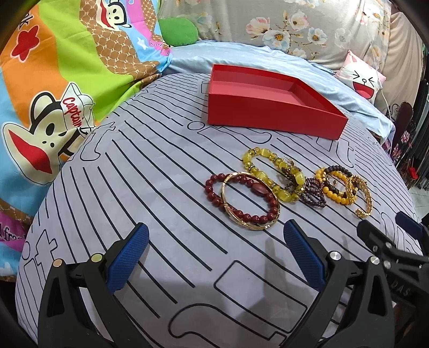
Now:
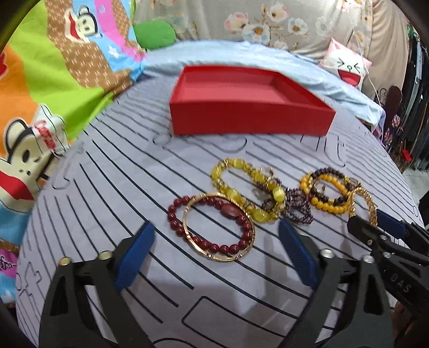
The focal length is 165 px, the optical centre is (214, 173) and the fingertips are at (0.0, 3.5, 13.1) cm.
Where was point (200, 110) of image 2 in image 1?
[234, 103]
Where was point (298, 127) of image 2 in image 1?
[314, 129]
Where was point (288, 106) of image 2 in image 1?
[307, 109]
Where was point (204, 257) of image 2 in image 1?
[238, 225]
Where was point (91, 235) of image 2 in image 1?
[124, 203]
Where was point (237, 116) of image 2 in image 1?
[265, 113]
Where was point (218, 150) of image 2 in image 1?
[247, 140]
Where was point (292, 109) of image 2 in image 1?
[311, 112]
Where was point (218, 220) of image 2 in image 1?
[248, 196]
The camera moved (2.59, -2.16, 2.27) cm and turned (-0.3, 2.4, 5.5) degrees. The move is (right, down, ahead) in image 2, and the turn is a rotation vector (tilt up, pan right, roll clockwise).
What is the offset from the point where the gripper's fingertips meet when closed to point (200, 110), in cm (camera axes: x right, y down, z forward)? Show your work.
In image 1: (234, 103)
Lens distortion: too large to triangulate
Depth by eye ≈ 18.2 cm
Right of the camera ≈ -1.7 cm
Down from the camera ≈ -7.4 cm
Offset = (right, down, depth) - fingertips = (-1.7, -7.4, 18.2) - (0.0, 3.5, 13.1) = (-1.7, -10.9, 5.1) cm
Would the fingertips close on that exact spot? no
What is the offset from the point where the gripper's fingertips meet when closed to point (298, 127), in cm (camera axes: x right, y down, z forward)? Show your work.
In image 1: (314, 129)
Lens distortion: too large to triangulate
Depth by eye ≈ 21.1 cm
Right of the camera ≈ 12.1 cm
Down from the camera ≈ -6.7 cm
Offset = (right, down, depth) - fingertips = (12.1, -6.7, 21.1) - (0.0, 3.5, 13.1) = (12.1, -10.2, 8.0) cm
Would the fingertips close on that exact spot? no
